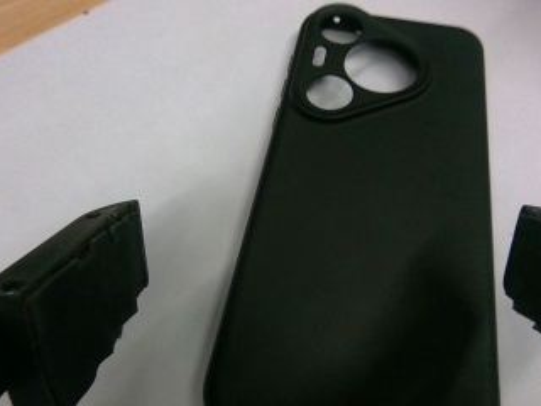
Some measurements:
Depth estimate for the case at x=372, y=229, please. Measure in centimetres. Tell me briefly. Approximately 11.3 cm.
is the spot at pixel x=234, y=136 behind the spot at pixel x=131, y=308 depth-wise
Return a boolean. True
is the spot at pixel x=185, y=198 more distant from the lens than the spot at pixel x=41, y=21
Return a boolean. False
